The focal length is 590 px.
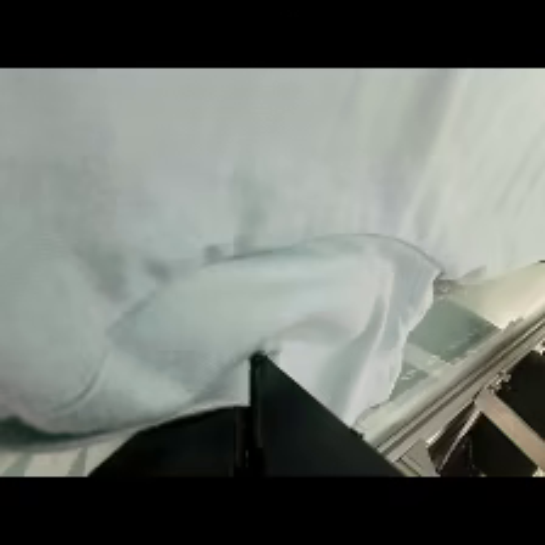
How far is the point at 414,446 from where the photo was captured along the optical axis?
44.4 cm

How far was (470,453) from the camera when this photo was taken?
63.4 centimetres

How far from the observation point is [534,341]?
627mm

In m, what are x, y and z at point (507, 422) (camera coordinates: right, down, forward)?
(0.224, 0.124, 0.516)

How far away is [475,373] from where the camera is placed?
50.9 cm

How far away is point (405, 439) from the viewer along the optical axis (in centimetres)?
44.4

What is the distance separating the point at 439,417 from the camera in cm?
50.3

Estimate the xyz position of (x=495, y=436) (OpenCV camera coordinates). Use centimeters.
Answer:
(25.3, 16.3, 61.2)

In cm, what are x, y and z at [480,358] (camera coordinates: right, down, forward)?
(19.0, 6.5, 49.0)

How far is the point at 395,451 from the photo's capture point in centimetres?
42.8

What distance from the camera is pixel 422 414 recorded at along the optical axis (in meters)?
0.45

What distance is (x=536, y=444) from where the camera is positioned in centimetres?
49.5
